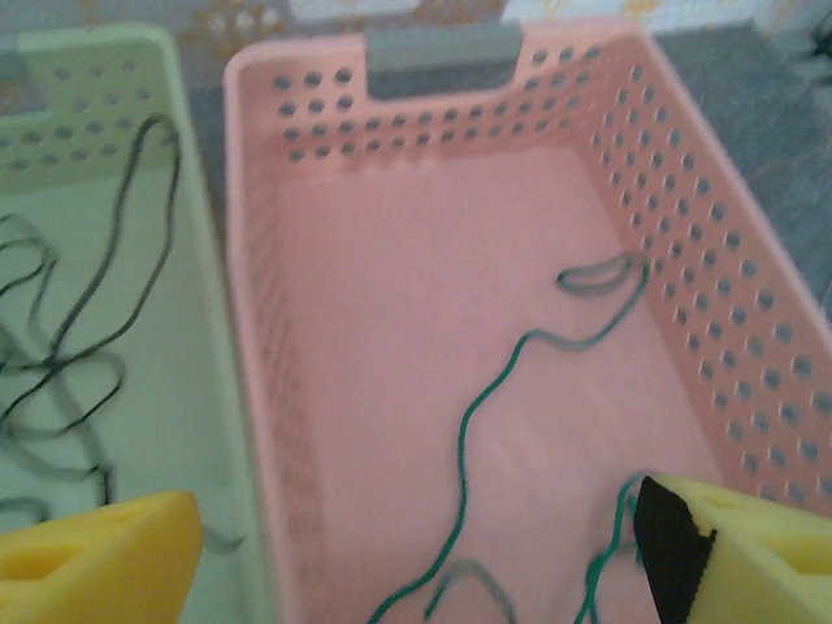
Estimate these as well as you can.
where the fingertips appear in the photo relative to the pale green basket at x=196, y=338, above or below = below
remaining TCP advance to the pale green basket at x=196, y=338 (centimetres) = 15
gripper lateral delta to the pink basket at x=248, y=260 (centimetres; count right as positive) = -6
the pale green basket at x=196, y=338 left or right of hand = left
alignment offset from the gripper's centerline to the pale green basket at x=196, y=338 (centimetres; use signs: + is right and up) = (-11, -5)
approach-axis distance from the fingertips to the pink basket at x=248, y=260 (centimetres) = 11
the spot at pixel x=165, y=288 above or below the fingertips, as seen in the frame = above
